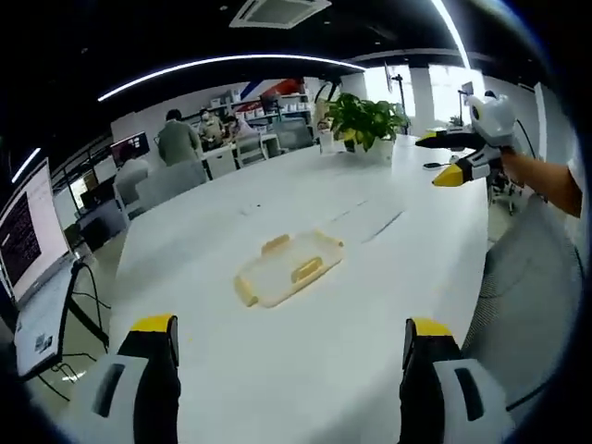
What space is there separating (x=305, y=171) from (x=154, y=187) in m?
1.044

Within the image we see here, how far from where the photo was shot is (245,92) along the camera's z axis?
190.29 inches

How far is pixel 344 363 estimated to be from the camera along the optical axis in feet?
0.603

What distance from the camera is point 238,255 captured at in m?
0.399

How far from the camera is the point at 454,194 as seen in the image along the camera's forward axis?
0.453 metres

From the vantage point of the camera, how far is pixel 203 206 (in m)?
0.696

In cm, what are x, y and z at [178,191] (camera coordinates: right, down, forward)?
(-79.5, -26.8, 121.0)

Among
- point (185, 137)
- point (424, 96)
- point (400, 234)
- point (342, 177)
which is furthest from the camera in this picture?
point (424, 96)

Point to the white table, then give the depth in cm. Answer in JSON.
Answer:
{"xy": [304, 361], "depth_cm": 19.7}

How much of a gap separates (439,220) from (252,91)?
6.425 meters

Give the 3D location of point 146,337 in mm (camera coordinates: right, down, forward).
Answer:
(-70, 52, 64)

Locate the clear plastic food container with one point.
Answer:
(288, 270)

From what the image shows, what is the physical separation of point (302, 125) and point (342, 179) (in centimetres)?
279.0

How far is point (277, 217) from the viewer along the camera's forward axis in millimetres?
508

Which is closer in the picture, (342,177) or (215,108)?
(342,177)

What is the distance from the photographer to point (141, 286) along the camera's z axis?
1.161ft

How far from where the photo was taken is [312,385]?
168 mm

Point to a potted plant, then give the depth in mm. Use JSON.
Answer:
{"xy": [363, 120], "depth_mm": 675}

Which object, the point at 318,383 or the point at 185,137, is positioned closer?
the point at 318,383

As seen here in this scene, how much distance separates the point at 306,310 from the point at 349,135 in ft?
2.259
